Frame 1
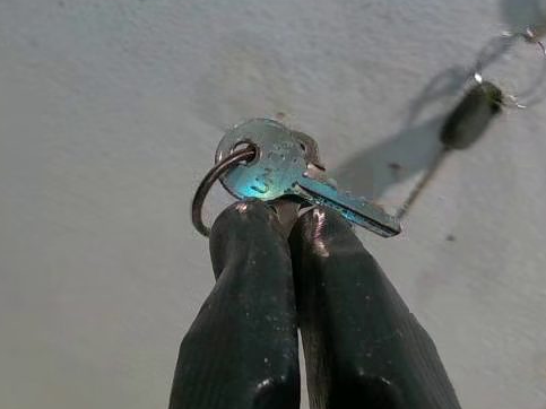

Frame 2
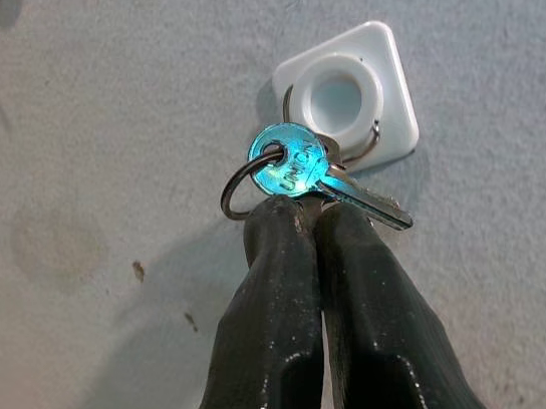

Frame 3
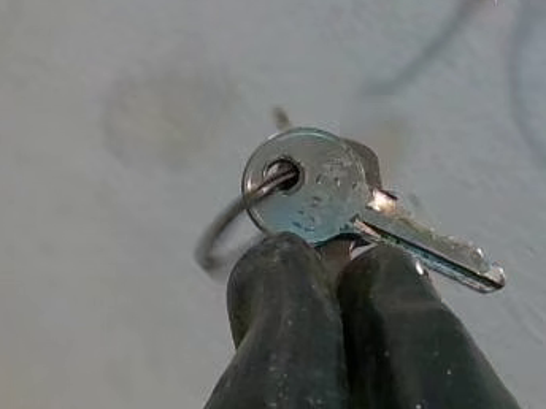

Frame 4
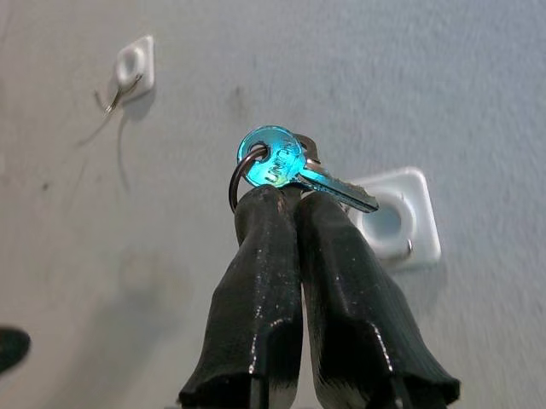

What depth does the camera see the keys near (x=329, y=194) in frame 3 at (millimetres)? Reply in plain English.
Looks like 109mm.
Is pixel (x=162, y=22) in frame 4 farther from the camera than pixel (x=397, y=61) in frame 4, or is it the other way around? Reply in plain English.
Looks like pixel (x=162, y=22) in frame 4.
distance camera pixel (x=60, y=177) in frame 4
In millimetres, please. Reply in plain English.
Looks like 328mm.
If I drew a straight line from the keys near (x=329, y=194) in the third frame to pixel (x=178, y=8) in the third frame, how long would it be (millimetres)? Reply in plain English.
Somewhere around 187mm.
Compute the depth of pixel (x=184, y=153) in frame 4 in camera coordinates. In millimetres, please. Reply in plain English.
Roughly 235mm.
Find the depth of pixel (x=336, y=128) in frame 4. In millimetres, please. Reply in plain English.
Maybe 175mm.
